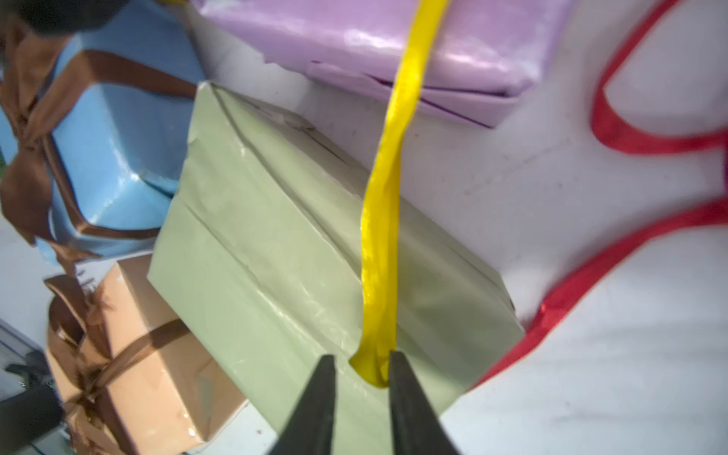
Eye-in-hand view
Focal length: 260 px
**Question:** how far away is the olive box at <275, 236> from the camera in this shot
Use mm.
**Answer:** Maybe 119 millimeters.

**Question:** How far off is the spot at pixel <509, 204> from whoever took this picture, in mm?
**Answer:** The spot at pixel <509, 204> sits about 144 millimeters away.

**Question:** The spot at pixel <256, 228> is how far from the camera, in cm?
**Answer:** Around 12.3 centimeters.

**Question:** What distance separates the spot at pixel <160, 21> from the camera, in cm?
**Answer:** It's roughly 17.3 centimeters from the lens.

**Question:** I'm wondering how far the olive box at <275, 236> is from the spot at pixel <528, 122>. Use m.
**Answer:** I get 0.142 meters.

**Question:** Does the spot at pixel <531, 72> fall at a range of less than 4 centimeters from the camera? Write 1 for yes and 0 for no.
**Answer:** 0

